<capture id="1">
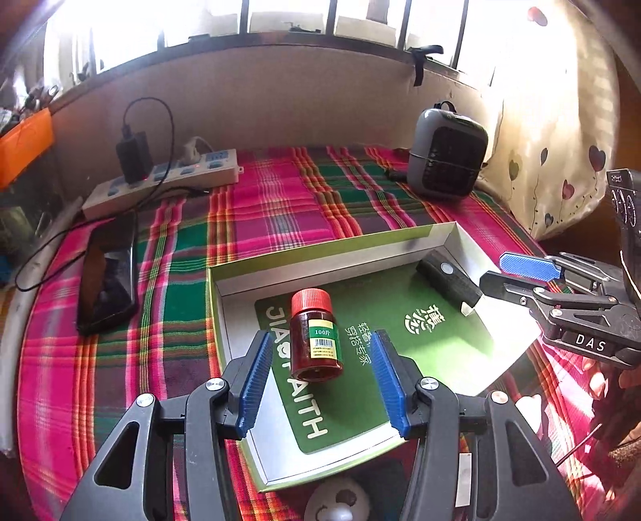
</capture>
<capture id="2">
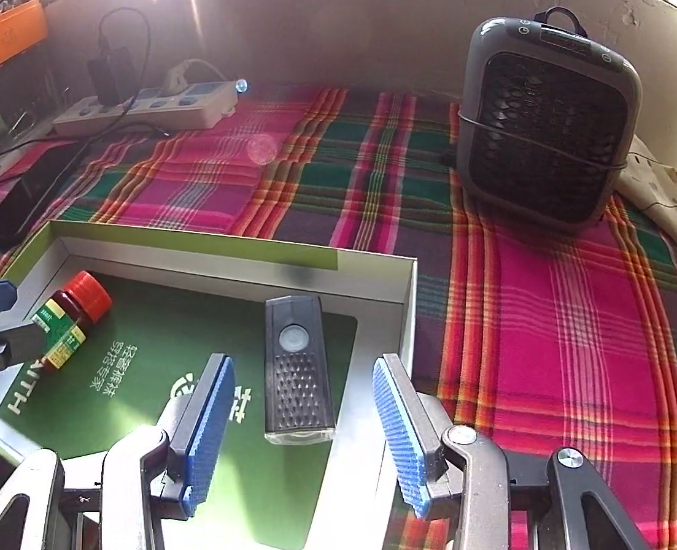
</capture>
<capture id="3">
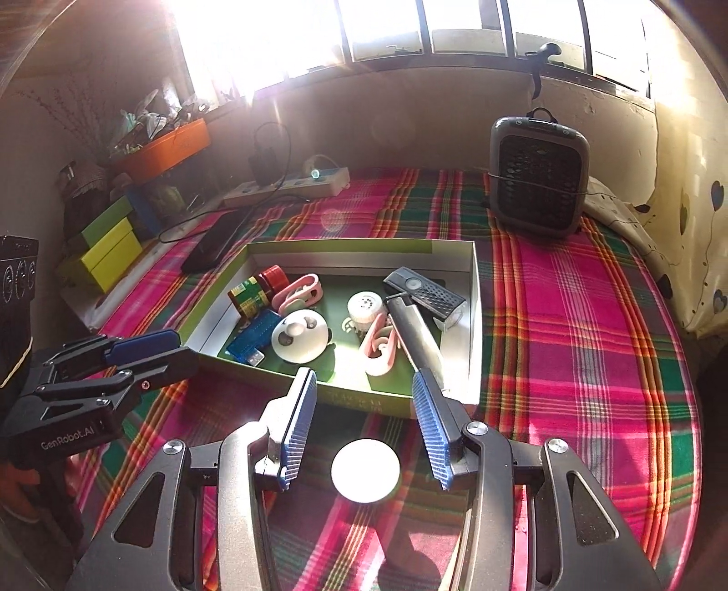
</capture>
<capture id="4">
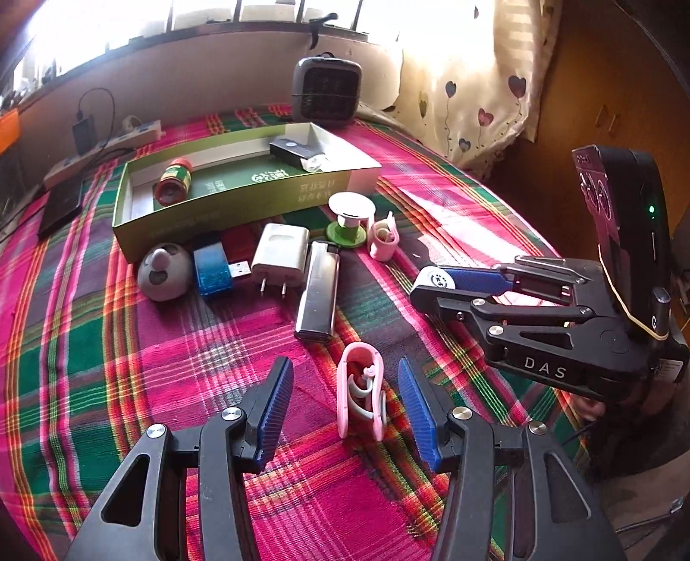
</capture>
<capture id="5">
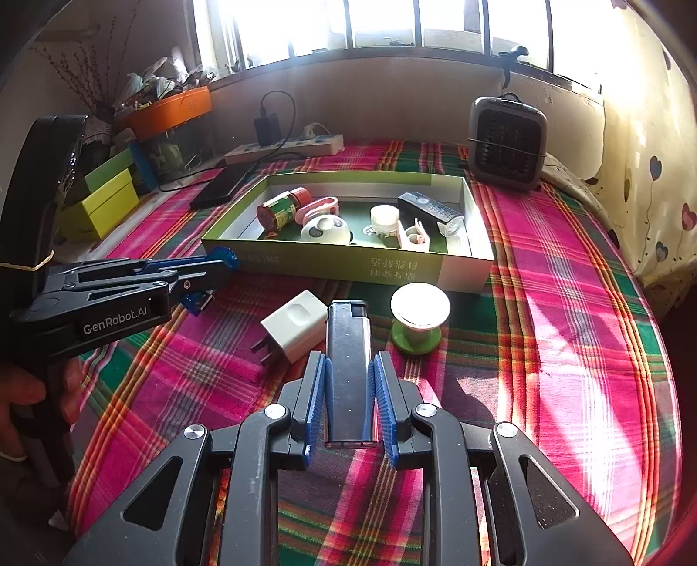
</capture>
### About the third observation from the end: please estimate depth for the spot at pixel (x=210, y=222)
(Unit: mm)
472 millimeters

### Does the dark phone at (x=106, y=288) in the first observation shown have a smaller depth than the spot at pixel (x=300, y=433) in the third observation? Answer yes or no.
no

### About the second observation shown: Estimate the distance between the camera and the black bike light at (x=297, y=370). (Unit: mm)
148 millimeters

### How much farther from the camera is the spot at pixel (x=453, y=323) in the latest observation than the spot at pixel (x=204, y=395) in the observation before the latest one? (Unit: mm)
56 millimeters

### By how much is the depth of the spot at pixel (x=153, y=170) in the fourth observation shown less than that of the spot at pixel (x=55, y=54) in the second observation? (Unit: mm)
184 millimeters

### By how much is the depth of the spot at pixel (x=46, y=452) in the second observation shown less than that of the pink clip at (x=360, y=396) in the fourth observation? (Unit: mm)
61 millimeters

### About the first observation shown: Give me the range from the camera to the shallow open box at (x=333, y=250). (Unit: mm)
193 millimeters

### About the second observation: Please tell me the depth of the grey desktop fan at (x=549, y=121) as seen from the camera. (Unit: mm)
186 millimeters

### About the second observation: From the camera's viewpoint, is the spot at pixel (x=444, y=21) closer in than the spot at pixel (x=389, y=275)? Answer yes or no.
no

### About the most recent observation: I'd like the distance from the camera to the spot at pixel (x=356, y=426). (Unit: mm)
94 millimeters

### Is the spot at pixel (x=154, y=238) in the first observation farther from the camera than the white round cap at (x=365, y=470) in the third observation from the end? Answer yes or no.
yes

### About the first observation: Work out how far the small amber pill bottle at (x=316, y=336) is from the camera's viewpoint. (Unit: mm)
136 millimeters

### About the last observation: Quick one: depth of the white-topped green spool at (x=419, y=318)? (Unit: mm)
141 millimeters

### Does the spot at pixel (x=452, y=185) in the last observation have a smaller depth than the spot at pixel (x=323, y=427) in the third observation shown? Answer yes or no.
no

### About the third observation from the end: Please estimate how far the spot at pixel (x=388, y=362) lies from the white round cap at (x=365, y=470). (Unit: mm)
76 millimeters

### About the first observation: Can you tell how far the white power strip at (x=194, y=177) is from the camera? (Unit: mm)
275 millimeters

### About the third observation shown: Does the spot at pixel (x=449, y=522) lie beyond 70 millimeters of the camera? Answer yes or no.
yes

